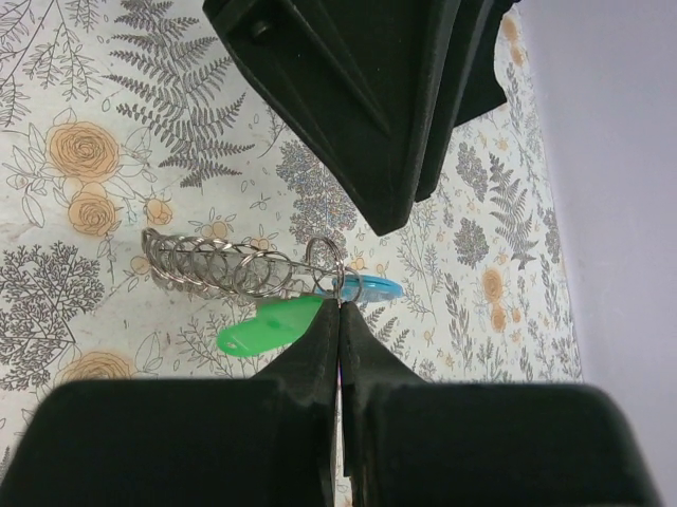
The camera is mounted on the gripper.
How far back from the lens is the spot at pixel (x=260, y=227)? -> 32.4 cm.
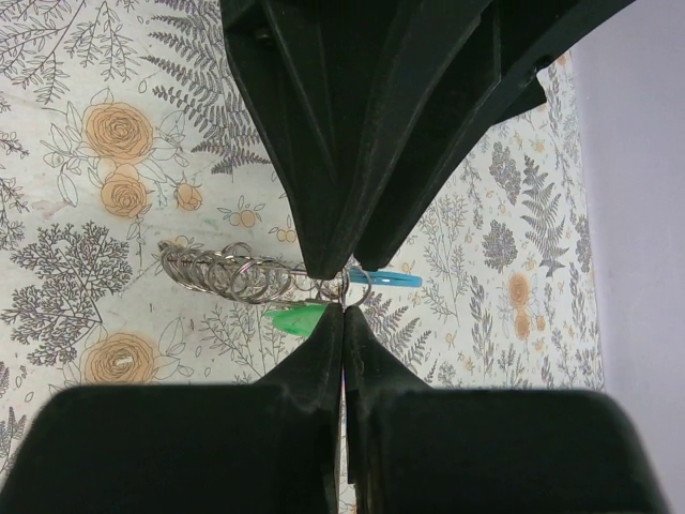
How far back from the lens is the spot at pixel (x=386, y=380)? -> 8.1 cm.
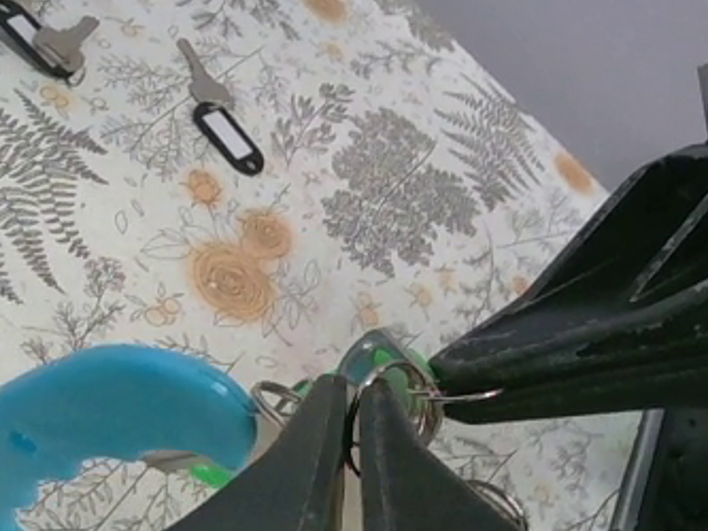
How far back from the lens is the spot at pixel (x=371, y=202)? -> 48.4 cm.
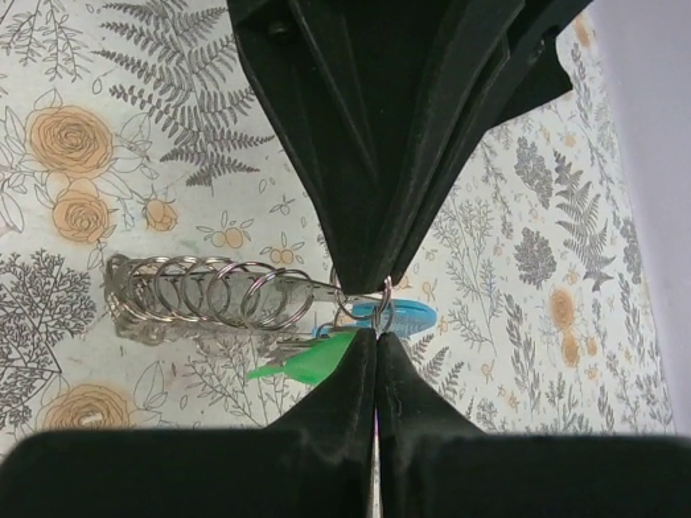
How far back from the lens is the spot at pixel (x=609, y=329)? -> 52.7 cm.
